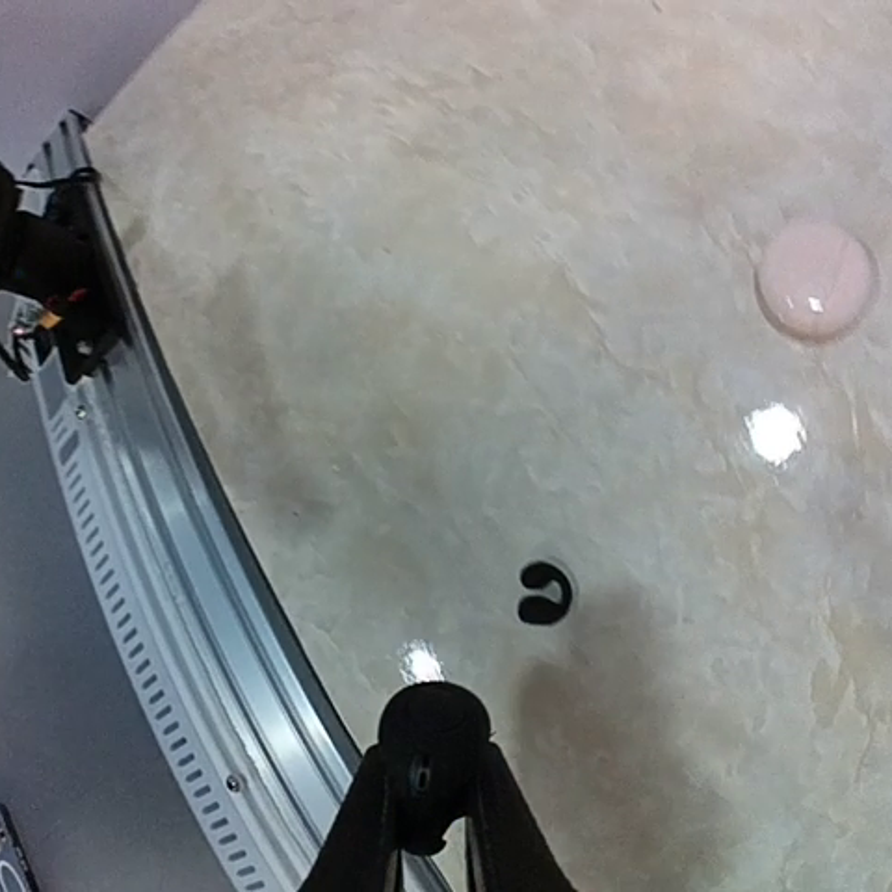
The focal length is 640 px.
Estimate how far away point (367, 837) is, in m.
0.066
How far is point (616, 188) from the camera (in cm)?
27.4
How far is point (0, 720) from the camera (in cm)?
44.0
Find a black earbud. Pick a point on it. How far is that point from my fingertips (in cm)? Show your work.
Where the fingertips would meet: pixel (431, 770), depth ≈ 9.3 cm
Black earbud: pixel (536, 608), depth ≈ 26.2 cm
Forward = object depth - fingertip depth = 26.2 - 9.3 = 16.9 cm
Right of the fingertips ≈ 4.6 cm
Down from the fingertips ≈ 1.8 cm
Straight-line distance = sqrt(forward^2 + right^2 + down^2) = sqrt(16.9^2 + 4.6^2 + 1.8^2) = 17.6 cm
